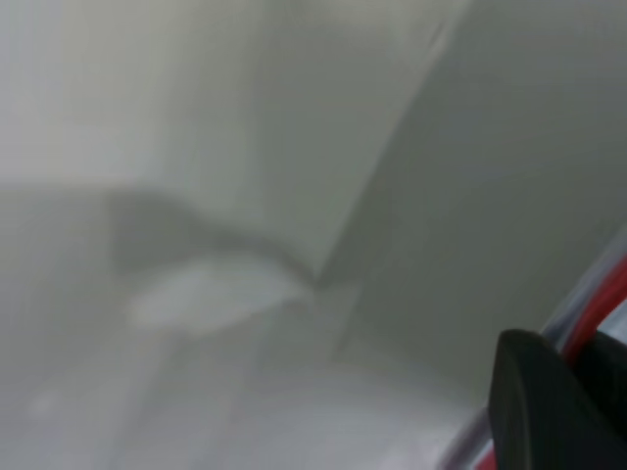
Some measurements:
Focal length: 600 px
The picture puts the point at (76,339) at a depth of 0.16 meters.
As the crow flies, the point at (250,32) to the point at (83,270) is 0.08 meters.
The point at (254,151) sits 0.18 meters from the camera.
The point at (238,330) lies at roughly 0.18 meters from the camera.
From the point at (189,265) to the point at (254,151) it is 0.04 meters.
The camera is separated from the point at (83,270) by 0.16 meters.
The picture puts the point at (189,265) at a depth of 0.18 meters.
